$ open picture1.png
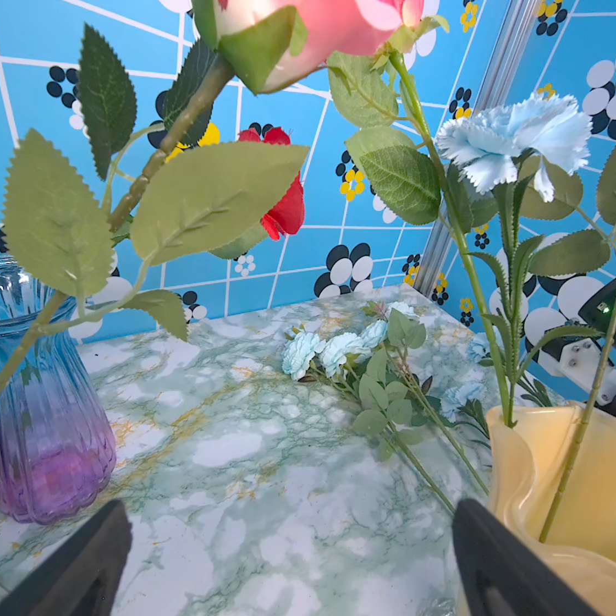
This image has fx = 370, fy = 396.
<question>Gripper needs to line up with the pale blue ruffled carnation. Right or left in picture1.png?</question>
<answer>right</answer>
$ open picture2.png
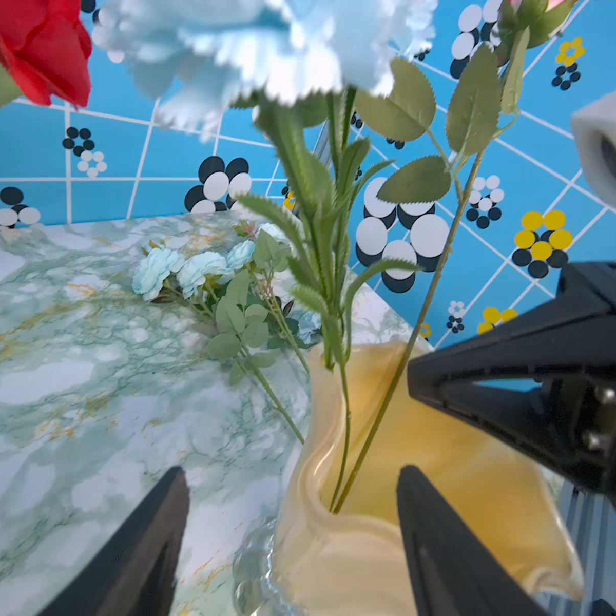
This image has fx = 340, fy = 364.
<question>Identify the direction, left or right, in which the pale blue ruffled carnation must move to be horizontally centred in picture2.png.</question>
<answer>right</answer>
